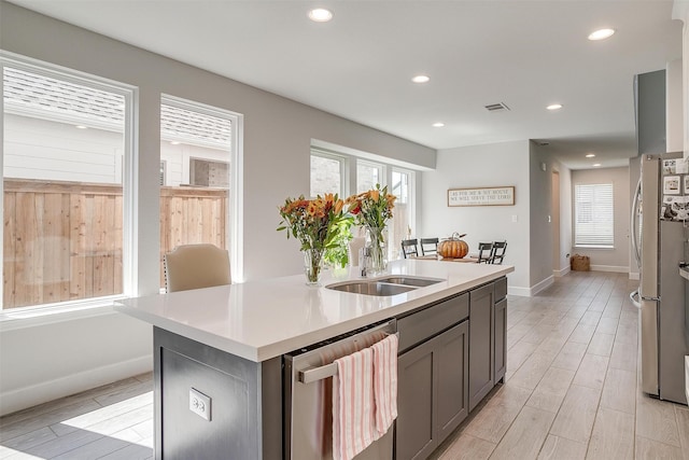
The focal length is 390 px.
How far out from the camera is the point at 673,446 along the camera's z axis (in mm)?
2084

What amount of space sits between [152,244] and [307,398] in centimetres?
247

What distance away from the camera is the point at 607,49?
303 centimetres

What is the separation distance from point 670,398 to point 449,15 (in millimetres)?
2896

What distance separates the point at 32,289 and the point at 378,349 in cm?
262

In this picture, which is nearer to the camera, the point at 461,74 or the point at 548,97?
the point at 461,74

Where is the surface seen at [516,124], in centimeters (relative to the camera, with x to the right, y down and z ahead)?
(236, -145, 540)

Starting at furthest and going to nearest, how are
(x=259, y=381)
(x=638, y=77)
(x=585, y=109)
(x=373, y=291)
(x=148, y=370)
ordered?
1. (x=585, y=109)
2. (x=638, y=77)
3. (x=148, y=370)
4. (x=373, y=291)
5. (x=259, y=381)

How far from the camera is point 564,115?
4.96 m

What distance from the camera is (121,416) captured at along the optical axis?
7.95ft

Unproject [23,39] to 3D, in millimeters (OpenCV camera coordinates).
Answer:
(-2054, -1218, 2512)

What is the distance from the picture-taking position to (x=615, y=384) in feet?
9.50

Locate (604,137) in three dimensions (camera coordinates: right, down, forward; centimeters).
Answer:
(410, -146, 620)

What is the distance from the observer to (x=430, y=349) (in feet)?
5.88

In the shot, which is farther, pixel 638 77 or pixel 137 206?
pixel 638 77

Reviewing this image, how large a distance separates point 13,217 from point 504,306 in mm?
3391

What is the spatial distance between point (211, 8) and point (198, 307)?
197 centimetres

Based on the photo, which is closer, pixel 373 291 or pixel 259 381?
pixel 259 381

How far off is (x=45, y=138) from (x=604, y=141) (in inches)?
295

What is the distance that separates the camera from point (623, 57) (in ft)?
10.5

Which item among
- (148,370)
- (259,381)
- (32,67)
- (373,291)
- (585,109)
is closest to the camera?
(259,381)

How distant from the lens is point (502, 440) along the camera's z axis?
2.15 m

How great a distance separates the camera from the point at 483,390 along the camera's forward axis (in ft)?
8.10
